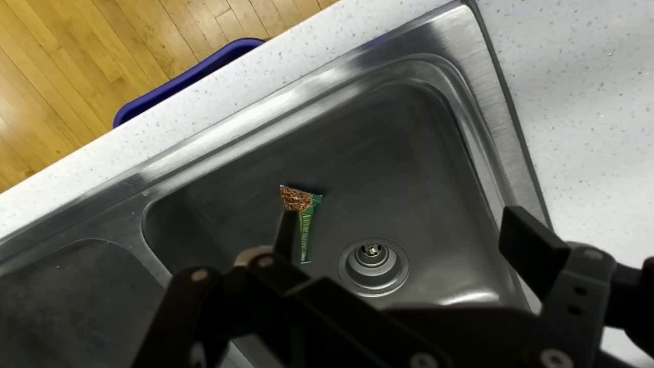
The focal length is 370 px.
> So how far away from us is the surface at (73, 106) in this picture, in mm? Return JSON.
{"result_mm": 1244}
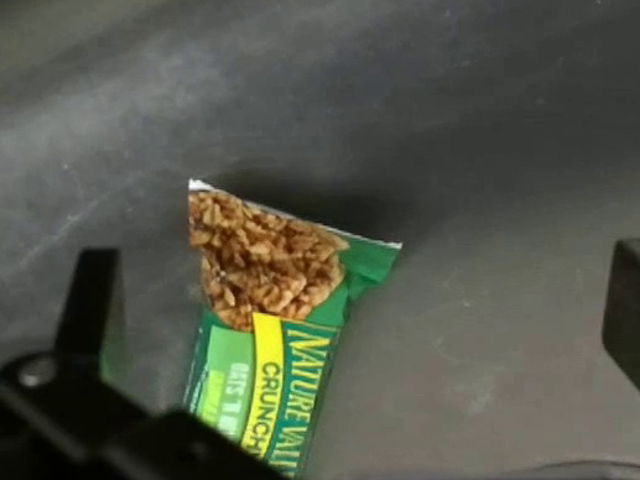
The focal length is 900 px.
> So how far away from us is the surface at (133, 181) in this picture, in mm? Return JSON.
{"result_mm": 264}
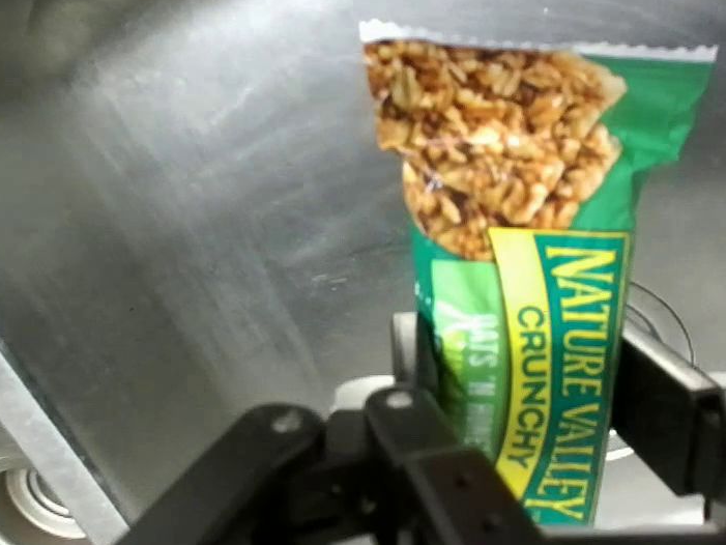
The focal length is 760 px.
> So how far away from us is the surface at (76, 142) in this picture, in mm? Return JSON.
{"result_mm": 360}
